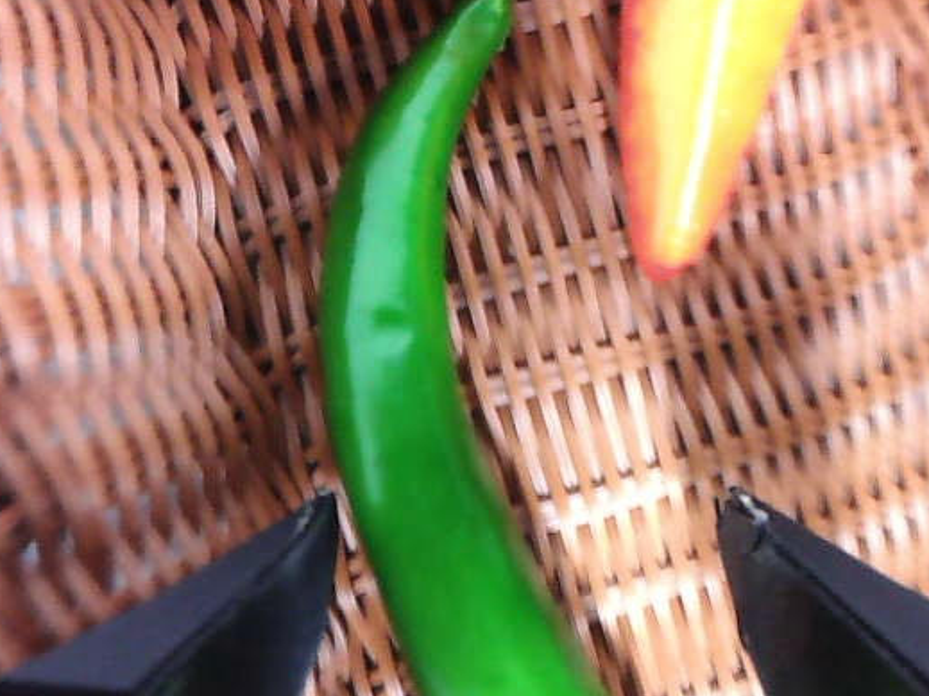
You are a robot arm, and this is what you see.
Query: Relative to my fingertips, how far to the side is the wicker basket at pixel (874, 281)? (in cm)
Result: right by 7.1
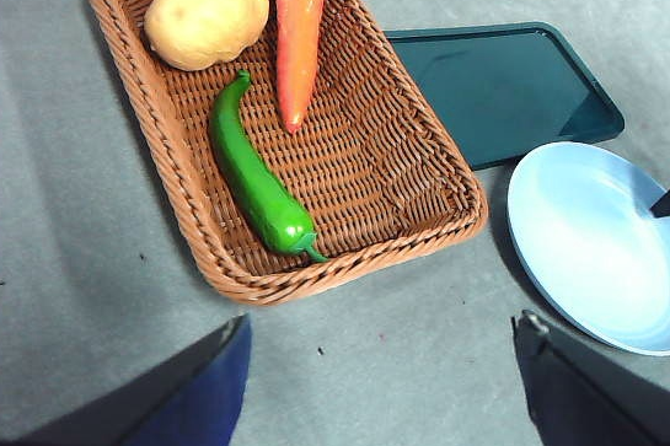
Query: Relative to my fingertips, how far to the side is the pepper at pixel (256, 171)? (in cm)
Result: left by 8.2
